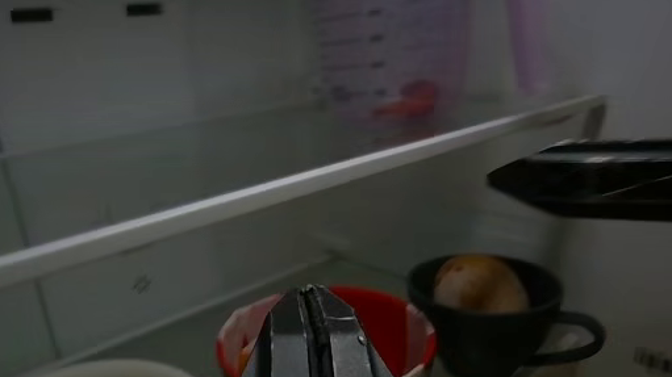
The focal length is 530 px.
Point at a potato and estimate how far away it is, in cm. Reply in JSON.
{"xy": [480, 281], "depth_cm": 35.7}
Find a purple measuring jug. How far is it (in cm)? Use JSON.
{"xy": [410, 30], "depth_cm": 30.0}
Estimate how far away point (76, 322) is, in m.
0.442
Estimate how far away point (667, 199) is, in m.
0.182
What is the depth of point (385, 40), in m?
0.302
